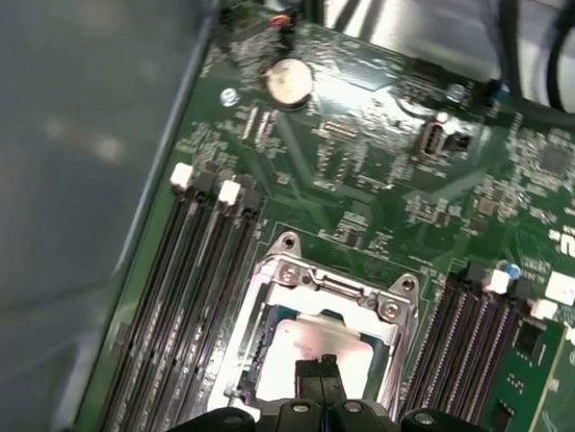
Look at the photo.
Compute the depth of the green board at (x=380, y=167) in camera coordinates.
18.3 centimeters
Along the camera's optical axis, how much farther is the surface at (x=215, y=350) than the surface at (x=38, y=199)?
7.4 centimeters
